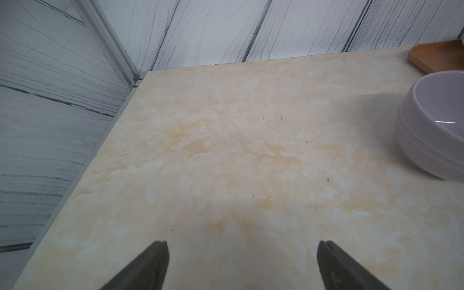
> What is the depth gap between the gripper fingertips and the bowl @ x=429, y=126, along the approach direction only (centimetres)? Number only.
7.0
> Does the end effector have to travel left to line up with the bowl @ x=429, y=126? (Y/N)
N
